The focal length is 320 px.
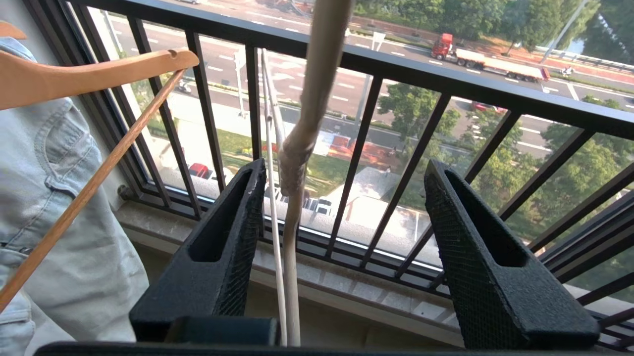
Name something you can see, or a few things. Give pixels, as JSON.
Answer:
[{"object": "hanger", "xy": [135, 71]}]

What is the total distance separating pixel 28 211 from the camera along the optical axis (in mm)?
356

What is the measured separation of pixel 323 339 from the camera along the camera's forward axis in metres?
1.082

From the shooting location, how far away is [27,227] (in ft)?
1.168

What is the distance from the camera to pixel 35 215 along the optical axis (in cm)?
36.1
